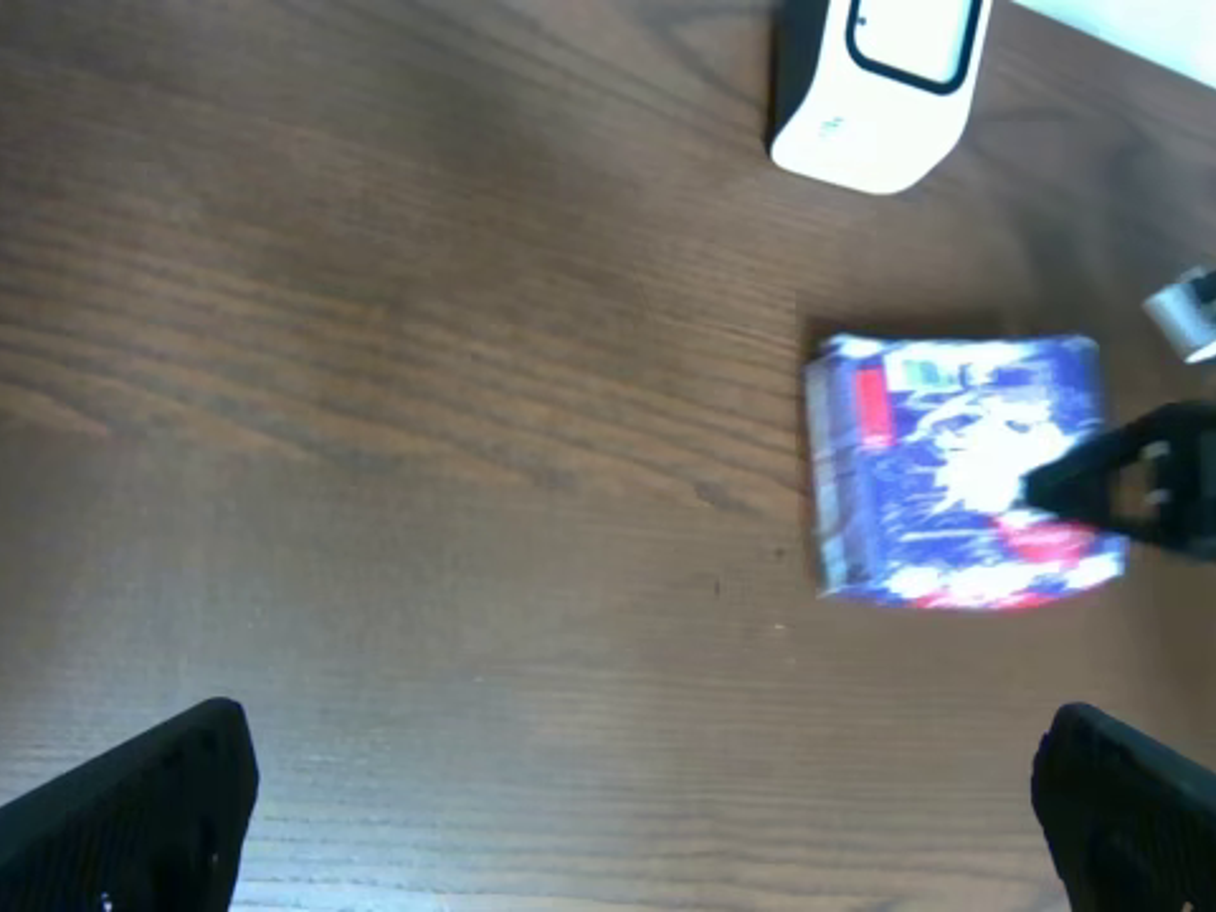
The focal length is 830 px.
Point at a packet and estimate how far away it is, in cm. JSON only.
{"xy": [953, 469], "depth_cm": 37.6}
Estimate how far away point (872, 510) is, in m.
0.364
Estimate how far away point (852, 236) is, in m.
0.449
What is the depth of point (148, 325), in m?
0.316
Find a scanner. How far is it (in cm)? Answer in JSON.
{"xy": [875, 92], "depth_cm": 38.8}
